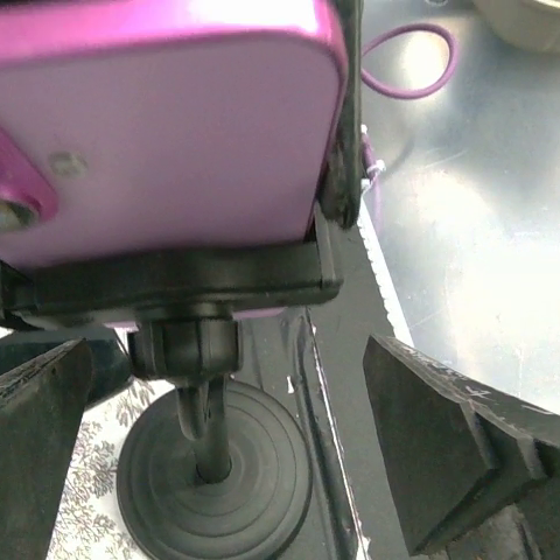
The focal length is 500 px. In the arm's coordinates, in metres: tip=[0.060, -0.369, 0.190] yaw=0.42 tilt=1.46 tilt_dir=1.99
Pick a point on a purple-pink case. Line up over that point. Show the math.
Purple-pink case: at (139, 111)
Spot straight below the gripper: (226, 348)
Offset right in the picture ≈ -0.015 m
Offset up in the picture ≈ -0.012 m (measured parallel to the ground, though from here the point appears above the landing spot)
Picture right, in the arm's axes = (cos(yaw), sin(yaw)) = (cos(0.42), sin(0.42)) = (0.913, 0.408)
Picture up, in the arm's axes = (-sin(yaw), cos(yaw)) = (-0.408, 0.913)
Move = offset right * picture right + offset up * picture up = -0.015 * (0.913, 0.408) + (-0.012) * (-0.408, 0.913) = (-0.009, -0.017) m
Target = tip + move = (0.060, -0.369) + (-0.009, -0.017) = (0.051, -0.386) m
Distance to move = sqrt((-0.009)^2 + (-0.017)^2) = 0.019 m
Lined up before moving (within 0.02 m)? 0.019 < 0.02, so yes
